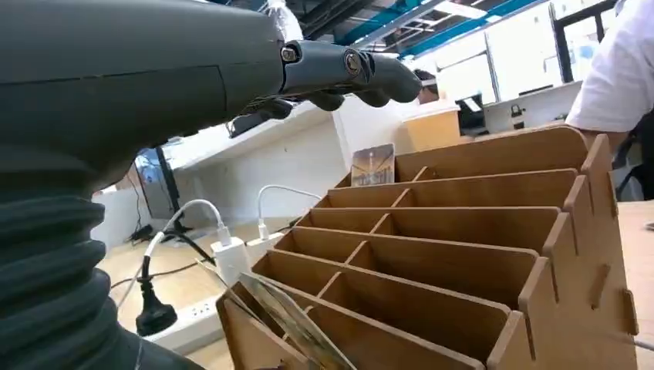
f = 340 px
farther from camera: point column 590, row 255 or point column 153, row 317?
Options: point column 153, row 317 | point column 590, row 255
point column 153, row 317
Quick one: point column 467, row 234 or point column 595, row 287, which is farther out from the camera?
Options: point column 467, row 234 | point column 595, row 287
point column 467, row 234
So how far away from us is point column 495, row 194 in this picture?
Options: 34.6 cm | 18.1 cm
18.1 cm
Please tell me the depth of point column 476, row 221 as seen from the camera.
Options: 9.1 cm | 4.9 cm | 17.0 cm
17.0 cm
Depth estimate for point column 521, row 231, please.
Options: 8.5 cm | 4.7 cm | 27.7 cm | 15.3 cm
15.3 cm
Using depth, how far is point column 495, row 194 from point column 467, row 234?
2.8 cm.
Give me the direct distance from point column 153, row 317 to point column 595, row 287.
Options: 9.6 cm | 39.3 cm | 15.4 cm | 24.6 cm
39.3 cm
